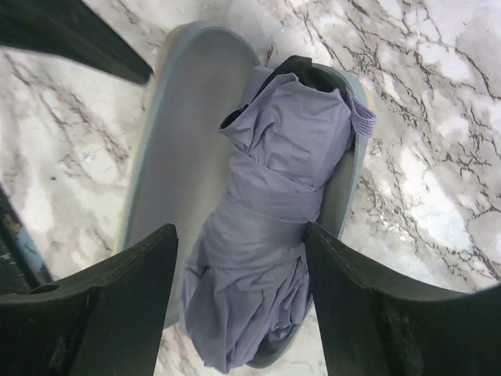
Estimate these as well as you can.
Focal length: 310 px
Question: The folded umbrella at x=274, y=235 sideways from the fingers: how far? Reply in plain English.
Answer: To be in line with the folded umbrella at x=274, y=235, the fingertips should slide 0.016 meters right.

